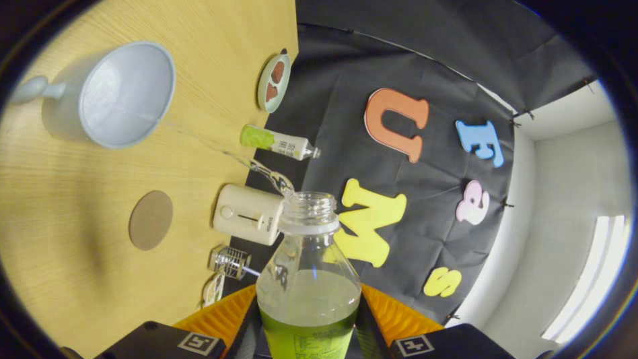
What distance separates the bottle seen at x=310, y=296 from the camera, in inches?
From the lens, the bottle seen at x=310, y=296 is about 3.7in away.
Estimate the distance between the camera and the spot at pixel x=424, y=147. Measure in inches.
The spot at pixel x=424, y=147 sits 32.4in from the camera.
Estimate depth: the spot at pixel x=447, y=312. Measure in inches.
The range from the camera to the spot at pixel x=447, y=312 is 34.8in.
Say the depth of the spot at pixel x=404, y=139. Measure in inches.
The depth of the spot at pixel x=404, y=139 is 31.8in.
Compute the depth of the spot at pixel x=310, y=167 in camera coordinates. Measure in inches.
The camera is separated from the spot at pixel x=310, y=167 by 30.2in.
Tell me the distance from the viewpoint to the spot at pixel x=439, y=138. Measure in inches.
Seen from the camera, the spot at pixel x=439, y=138 lies at a depth of 32.7in.
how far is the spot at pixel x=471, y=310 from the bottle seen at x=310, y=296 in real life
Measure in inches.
Between the bottle seen at x=310, y=296 and the spot at pixel x=471, y=310, the distance is 64.3in.
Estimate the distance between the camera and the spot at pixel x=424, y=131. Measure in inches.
The spot at pixel x=424, y=131 sits 32.2in from the camera.
